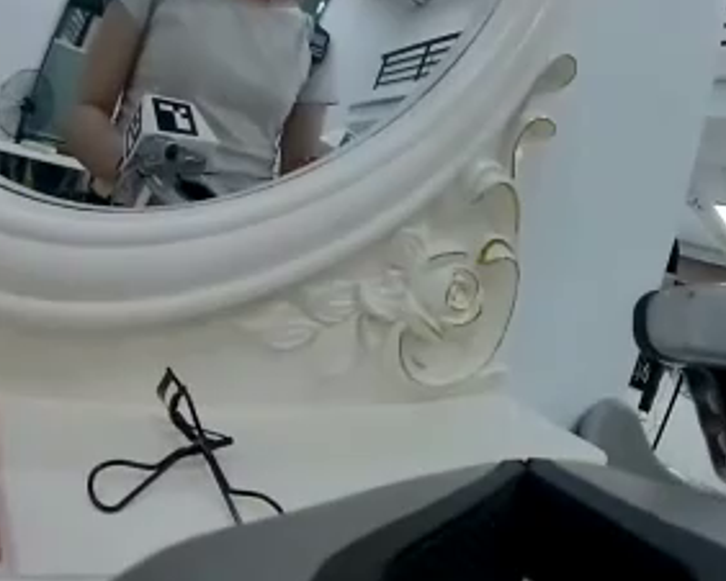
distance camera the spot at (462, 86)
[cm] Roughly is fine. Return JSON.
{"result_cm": 24}
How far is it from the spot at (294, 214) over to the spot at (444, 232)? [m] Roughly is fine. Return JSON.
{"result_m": 0.11}
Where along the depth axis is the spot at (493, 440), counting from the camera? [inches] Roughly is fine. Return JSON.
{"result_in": 11}
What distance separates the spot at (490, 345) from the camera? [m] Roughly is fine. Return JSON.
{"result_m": 0.33}
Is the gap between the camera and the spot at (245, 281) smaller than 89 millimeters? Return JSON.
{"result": false}
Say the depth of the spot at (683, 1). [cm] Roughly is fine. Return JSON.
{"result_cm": 39}
